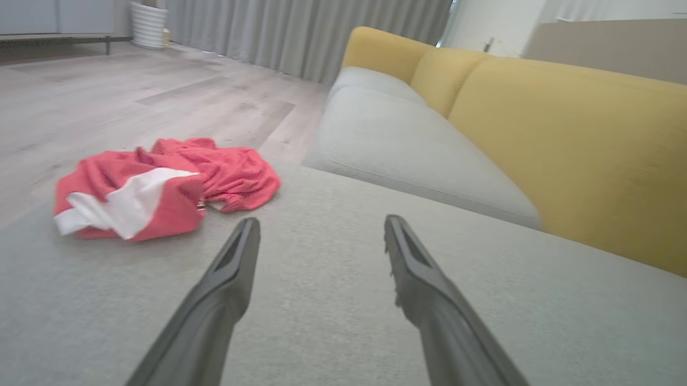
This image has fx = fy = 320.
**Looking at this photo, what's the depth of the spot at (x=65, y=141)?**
About 105.5 centimetres.

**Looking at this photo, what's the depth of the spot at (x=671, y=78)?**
About 92.9 centimetres.

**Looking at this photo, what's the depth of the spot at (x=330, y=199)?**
About 41.9 centimetres.

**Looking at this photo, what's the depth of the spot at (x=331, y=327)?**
About 24.2 centimetres.

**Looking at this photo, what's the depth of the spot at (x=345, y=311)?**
About 25.8 centimetres.

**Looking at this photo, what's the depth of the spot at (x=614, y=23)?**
About 120.5 centimetres.

